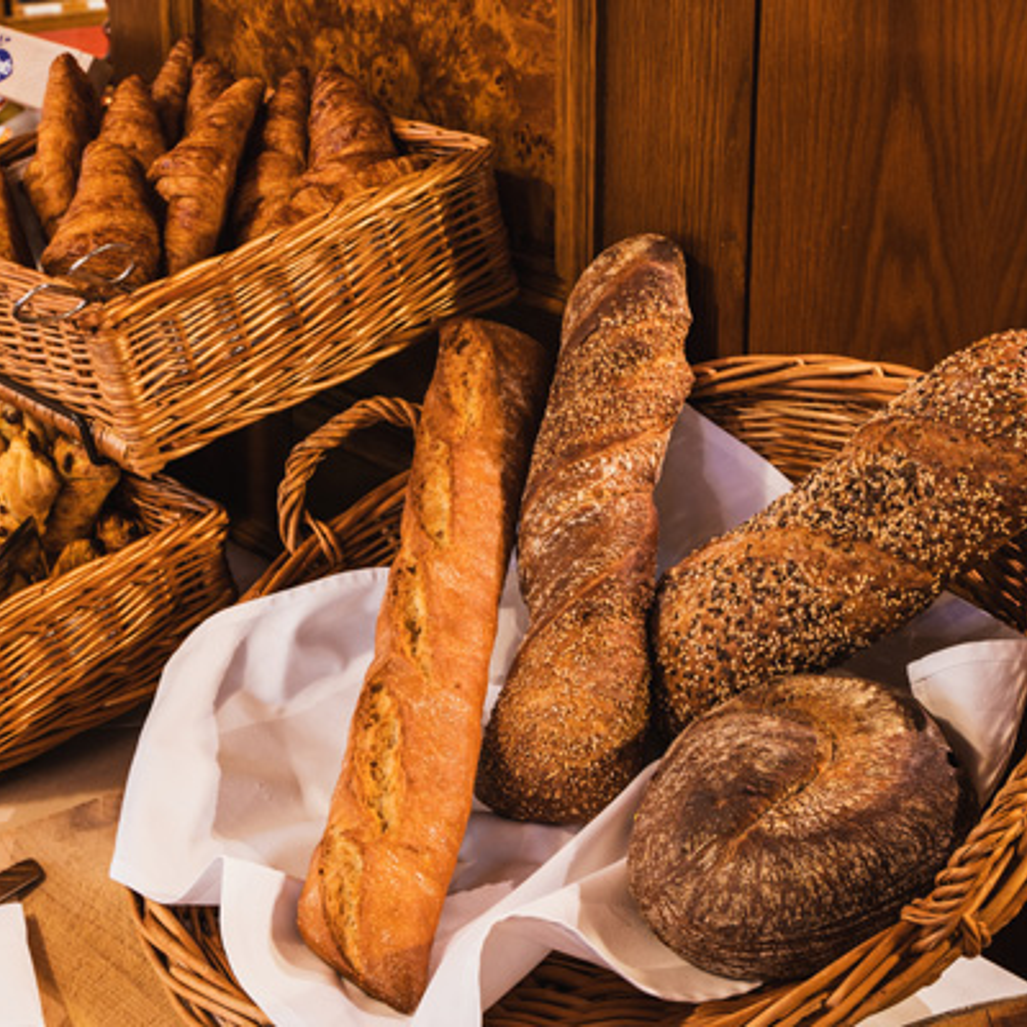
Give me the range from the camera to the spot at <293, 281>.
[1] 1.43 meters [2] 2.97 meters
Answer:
[1] 1.43 meters
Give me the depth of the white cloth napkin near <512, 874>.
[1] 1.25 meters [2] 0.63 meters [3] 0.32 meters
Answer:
[1] 1.25 meters
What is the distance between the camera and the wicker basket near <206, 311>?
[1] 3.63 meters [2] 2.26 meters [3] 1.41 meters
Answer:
[3] 1.41 meters
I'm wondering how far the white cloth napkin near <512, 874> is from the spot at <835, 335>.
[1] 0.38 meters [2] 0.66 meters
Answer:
[1] 0.38 meters
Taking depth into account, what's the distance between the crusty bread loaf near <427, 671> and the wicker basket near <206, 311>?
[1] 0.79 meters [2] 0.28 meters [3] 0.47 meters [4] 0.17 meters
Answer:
[2] 0.28 meters
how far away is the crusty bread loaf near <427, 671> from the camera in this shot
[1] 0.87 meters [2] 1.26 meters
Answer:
[2] 1.26 meters
